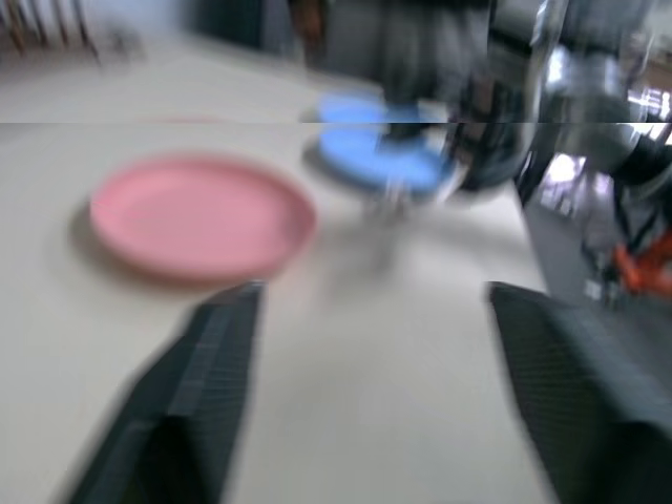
- dist the spot at pixel x=61, y=242 to the spot at pixel x=396, y=237 (inches): 11
- less depth (the spot at pixel x=61, y=242 vs the spot at pixel x=363, y=247): spot at pixel x=61, y=242
- the spot at pixel x=521, y=152 vs the spot at pixel x=274, y=197 farther: spot at pixel x=274, y=197
